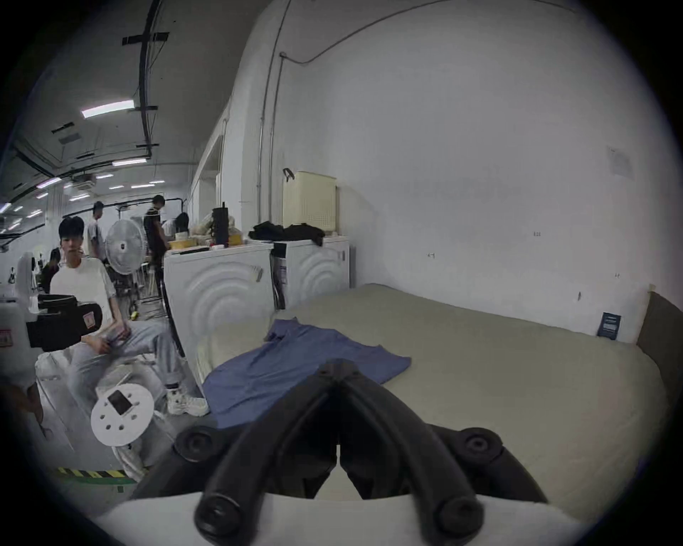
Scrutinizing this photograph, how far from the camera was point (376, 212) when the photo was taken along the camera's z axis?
4.717 feet

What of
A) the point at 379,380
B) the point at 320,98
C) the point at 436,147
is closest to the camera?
the point at 379,380

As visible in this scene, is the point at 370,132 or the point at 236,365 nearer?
the point at 236,365

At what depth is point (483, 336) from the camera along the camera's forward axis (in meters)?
0.688

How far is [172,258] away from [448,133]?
1626 millimetres

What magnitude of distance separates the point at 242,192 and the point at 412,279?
1634 mm

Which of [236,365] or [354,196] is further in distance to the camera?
[354,196]

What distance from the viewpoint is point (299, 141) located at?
75.37 inches

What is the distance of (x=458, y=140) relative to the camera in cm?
91.1

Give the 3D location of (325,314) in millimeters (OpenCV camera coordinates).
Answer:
(-78, 199, 953)

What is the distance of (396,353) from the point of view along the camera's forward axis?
63.6 centimetres

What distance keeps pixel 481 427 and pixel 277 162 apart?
2.320 metres

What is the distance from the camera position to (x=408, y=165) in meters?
1.181

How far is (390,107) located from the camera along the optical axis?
1.148 m

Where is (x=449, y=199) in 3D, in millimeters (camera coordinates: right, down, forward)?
(643, -440, 1050)

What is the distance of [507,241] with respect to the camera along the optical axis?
84.4 centimetres

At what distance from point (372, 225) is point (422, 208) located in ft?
1.349

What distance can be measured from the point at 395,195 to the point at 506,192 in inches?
28.82

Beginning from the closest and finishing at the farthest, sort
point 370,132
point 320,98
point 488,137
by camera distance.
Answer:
1. point 488,137
2. point 370,132
3. point 320,98

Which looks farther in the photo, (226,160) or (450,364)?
(226,160)

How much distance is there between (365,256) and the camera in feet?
5.153

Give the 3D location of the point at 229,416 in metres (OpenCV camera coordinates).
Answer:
(-0.269, 0.344, 0.355)

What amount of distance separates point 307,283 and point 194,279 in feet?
2.177
